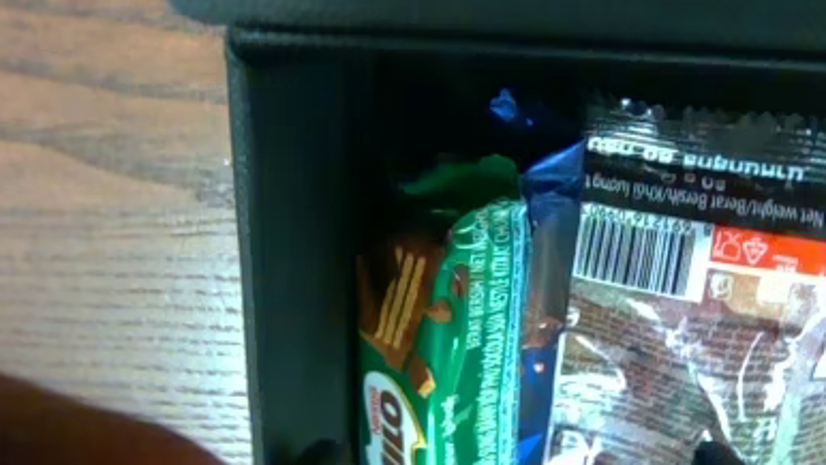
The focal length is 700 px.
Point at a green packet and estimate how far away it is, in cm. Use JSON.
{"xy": [444, 275], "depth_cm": 10.9}
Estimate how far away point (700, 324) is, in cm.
14.0
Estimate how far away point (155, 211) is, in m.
0.15
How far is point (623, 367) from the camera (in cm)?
14.6
